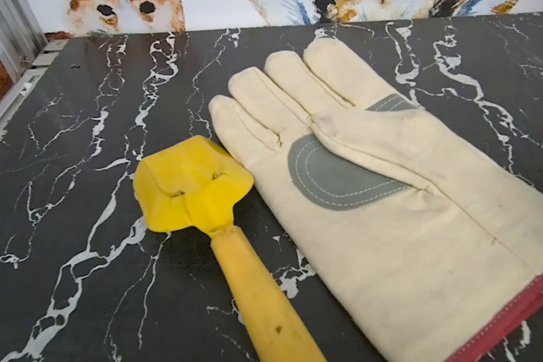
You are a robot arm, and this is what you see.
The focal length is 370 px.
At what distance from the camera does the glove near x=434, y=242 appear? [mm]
203 mm
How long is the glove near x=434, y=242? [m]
0.242 m
